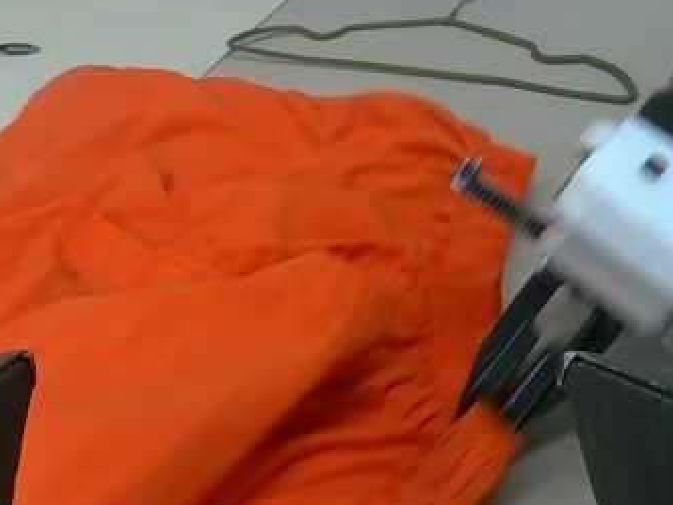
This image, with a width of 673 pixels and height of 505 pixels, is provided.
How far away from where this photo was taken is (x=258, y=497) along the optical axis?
0.879ft

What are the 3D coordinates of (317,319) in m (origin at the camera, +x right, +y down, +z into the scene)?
(-0.008, 0.025, 0.299)

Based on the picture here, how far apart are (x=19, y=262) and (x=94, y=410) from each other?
15.4 centimetres

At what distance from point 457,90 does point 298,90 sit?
0.102 meters

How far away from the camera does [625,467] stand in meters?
0.095

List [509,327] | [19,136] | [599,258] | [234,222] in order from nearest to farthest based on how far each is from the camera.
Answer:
[599,258], [509,327], [234,222], [19,136]

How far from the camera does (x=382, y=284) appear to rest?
32.4cm

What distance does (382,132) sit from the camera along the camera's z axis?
45.8cm

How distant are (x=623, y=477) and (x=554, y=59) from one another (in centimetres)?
49.0

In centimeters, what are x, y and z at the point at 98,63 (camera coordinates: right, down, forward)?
(-16.8, -13.4, 56.2)

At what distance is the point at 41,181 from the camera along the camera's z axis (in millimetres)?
459

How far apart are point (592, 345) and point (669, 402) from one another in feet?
0.721

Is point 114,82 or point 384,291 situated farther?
point 114,82

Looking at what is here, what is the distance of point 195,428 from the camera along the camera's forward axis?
0.853 feet

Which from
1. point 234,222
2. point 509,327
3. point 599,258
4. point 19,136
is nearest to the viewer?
point 599,258

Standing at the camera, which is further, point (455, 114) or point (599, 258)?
point (455, 114)

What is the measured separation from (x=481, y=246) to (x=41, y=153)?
0.277 meters

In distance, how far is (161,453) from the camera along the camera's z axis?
0.253 meters

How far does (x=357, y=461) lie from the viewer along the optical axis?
280 millimetres

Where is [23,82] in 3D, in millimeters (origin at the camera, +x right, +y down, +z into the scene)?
(-241, -133, 604)

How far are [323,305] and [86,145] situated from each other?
0.253 metres

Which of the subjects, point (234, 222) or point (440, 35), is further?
point (440, 35)

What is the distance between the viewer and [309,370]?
28.1 cm
